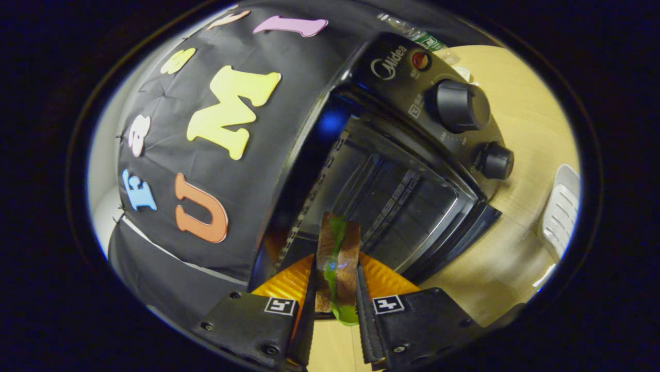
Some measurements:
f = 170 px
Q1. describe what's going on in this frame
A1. A gripper with orange-lined jaws is holding a brown and green item that looks like a toy sandwich, in front of a small black Midea oven. The oven sits on a light wood surface, next to a black covering with colorful letters on it. The view is through a round fisheye lens with black around the edges.

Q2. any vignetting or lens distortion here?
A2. Yes, it's a strong fisheye view with black corners.

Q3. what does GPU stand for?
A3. graphics processing unit

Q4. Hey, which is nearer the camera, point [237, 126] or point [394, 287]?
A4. point [394, 287]

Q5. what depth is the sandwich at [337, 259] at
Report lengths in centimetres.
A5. 11.6

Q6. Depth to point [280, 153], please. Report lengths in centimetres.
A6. 47.8

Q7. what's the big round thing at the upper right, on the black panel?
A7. a black control knob

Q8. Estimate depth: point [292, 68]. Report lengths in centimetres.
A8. 35.6

